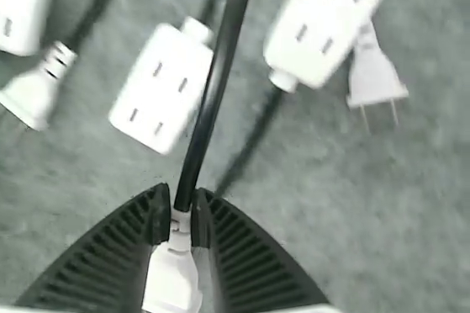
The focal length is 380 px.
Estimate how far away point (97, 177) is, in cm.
19.3
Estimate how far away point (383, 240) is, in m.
0.20
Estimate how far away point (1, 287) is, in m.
0.21
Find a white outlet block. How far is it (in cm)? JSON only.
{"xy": [161, 87], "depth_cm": 16.0}
